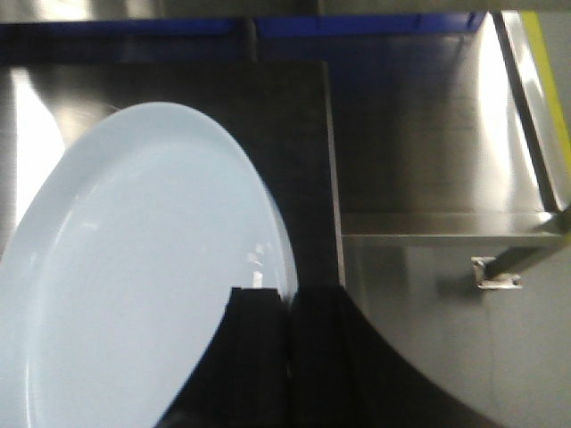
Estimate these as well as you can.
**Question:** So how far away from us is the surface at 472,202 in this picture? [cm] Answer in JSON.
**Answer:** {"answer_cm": 76}

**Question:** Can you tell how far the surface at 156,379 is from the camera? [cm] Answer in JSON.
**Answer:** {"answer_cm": 18}

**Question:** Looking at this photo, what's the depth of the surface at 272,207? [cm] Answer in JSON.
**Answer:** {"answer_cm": 14}

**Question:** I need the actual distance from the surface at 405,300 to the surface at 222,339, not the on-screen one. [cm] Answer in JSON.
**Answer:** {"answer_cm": 109}

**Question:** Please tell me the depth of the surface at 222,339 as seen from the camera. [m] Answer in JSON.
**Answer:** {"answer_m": 0.09}

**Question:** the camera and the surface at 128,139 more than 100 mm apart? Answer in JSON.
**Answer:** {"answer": true}

